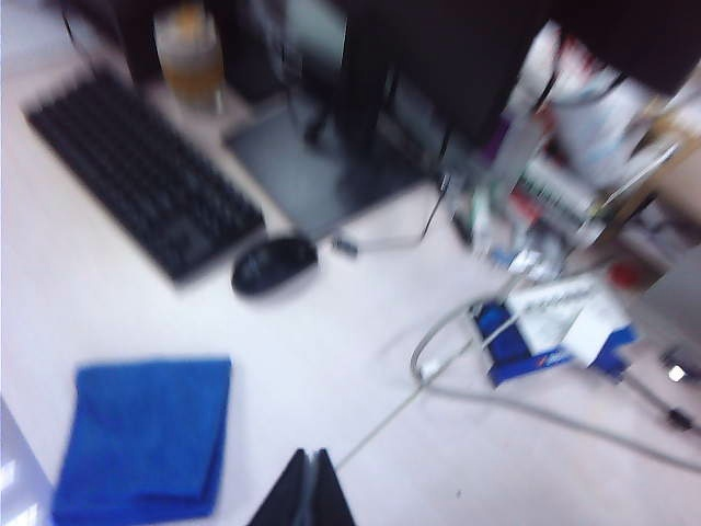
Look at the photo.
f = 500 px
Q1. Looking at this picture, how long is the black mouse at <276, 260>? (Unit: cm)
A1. 10.8

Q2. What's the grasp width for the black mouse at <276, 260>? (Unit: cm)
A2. 5.8

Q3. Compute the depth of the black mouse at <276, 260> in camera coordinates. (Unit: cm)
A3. 59.5

